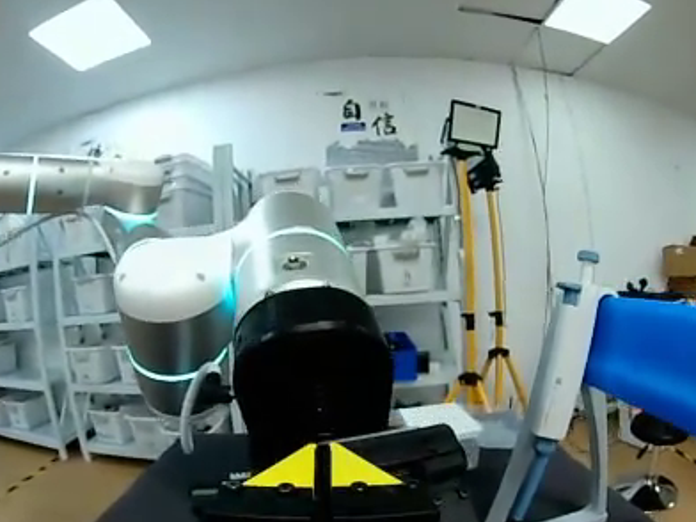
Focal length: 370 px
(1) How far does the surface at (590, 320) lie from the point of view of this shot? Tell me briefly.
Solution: 0.8 feet from the camera.
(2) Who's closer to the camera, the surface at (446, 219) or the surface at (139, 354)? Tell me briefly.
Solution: The surface at (139, 354), it seems.
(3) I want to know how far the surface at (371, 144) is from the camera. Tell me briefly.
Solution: Approximately 7.9 feet.
